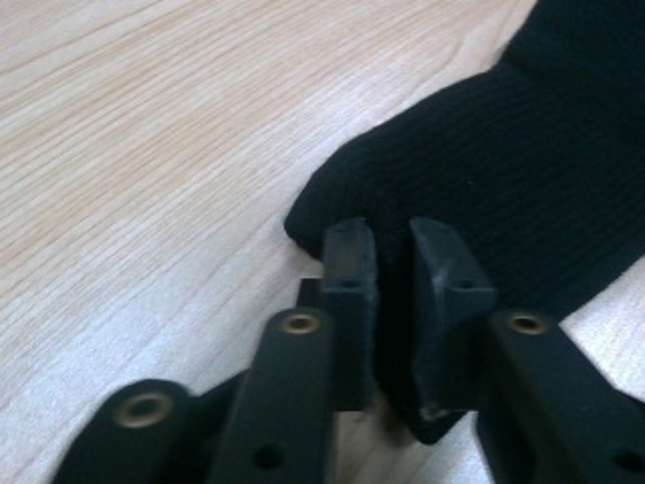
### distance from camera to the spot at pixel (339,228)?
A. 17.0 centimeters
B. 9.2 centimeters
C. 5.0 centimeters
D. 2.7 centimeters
B. 9.2 centimeters

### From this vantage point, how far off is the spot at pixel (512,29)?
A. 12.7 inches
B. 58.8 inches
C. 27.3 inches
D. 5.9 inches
D. 5.9 inches

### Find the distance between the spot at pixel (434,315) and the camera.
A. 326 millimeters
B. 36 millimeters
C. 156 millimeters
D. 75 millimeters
D. 75 millimeters

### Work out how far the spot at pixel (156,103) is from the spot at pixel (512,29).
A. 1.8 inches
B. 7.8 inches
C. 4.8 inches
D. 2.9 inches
C. 4.8 inches

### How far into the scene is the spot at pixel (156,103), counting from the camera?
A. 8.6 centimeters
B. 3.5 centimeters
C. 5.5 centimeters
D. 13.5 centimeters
D. 13.5 centimeters

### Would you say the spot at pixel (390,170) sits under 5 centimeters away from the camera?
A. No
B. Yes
A. No

